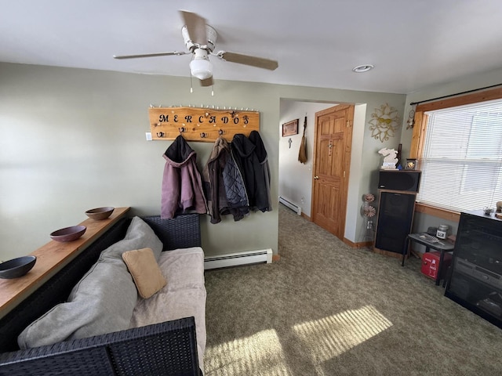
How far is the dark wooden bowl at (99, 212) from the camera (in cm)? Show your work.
Edges: (85, 213), (114, 209)
Physical size ≈ 27.4 cm
Size in pixels = √((114 - 85)² + (213 - 209)²) = 29 px
Focal length ≈ 190 px
Depth = focal length × physical size / size in pixels = 190 × 27.4 / 29 = 179.5 cm
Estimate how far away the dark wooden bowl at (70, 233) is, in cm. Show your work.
Edges: (50, 237), (86, 230)
Physical size ≈ 26.8 cm
Size in pixels = √((86 - 50)² + (237 - 230)²) = 37 px
Depth = focal length × physical size / size in pixels = 190 × 26.8 / 37 = 137.6 cm
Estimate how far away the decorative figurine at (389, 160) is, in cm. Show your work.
Edges: (388, 148), (388, 169)
Physical size ≈ 29.1 cm
Size in pixels = 169 - 148 = 21 px
Depth = focal length × physical size / size in pixels = 190 × 29.1 / 21 = 263.3 cm
